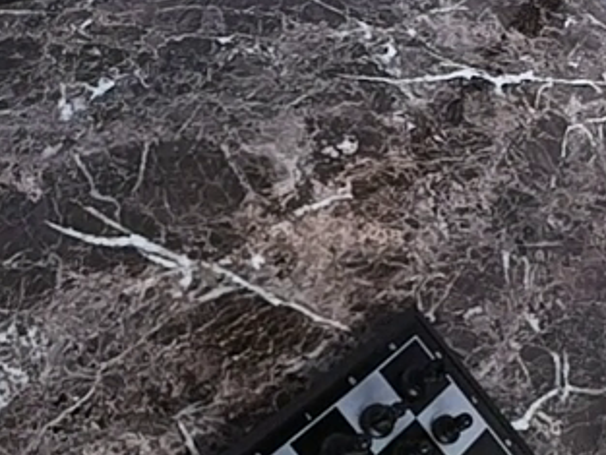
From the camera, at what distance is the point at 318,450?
11.92 inches

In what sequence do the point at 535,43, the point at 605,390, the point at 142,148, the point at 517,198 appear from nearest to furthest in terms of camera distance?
the point at 142,148 → the point at 605,390 → the point at 517,198 → the point at 535,43

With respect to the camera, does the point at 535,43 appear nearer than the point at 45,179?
No

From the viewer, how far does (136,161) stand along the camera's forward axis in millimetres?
367

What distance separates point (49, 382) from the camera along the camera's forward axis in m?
0.291

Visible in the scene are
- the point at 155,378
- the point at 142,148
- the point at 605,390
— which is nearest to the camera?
the point at 155,378

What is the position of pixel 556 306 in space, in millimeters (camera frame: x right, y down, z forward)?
(170, 53, 423)

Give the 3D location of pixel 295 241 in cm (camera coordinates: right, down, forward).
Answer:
(-0.4, 0.8, 37.7)

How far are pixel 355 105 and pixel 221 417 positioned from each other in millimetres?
233

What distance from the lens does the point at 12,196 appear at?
1.082 feet

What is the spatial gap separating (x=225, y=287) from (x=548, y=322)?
0.214 m

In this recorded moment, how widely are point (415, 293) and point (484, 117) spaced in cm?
17.5

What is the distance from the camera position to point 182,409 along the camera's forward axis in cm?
30.9

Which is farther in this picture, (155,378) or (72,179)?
(72,179)

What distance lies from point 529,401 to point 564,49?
360mm

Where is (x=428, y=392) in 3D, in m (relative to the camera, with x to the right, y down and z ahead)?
(0.067, 0.086, 0.340)

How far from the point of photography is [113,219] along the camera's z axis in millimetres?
345

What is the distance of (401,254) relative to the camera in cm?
39.9

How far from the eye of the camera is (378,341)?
34.5 centimetres

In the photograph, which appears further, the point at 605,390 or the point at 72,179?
the point at 605,390

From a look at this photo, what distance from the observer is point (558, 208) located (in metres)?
0.470

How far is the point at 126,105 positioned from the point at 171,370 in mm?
164
